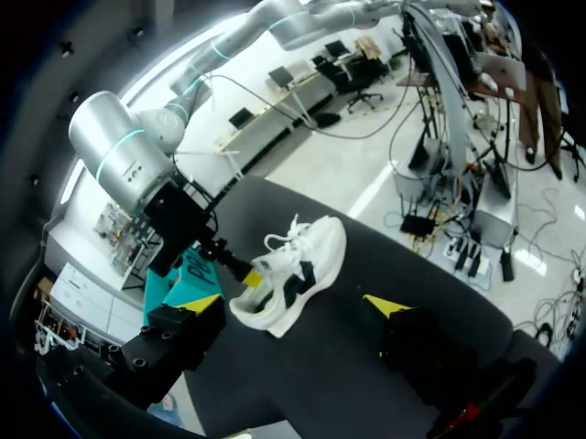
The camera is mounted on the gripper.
[request] I want to know how far the sneaker @ (293, 275) is from the camera. [metres] Roughly is fine.
[reply] 0.3 m
[request] Does the gap between the lens and pixel (242, 152) exceed 8 m? (Y/N)
[reply] N
[request] is pixel (389, 216) nearer to camera compared to pixel (332, 69)
(Y/N)
[reply] Y
[request] From this vantage point, how far off is pixel (393, 292), in metres? Roughly is fine.
[reply] 0.3 m
